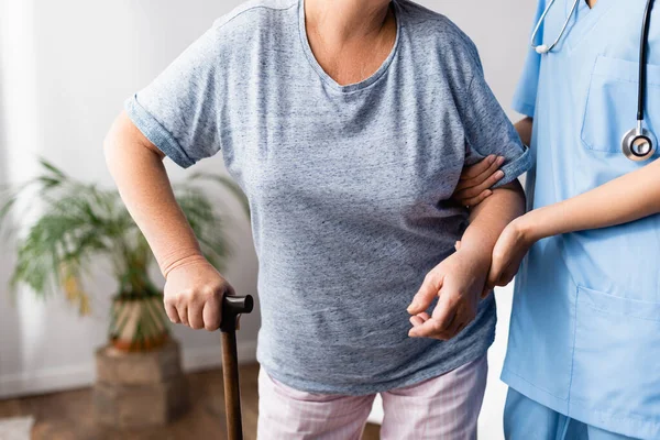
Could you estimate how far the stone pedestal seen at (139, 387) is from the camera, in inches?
Around 155.8 in.
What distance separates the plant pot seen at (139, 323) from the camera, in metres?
Around 3.944 m.
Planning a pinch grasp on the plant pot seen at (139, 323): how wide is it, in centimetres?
Around 19.3 cm.
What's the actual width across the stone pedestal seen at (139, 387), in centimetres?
Around 30.6 cm.
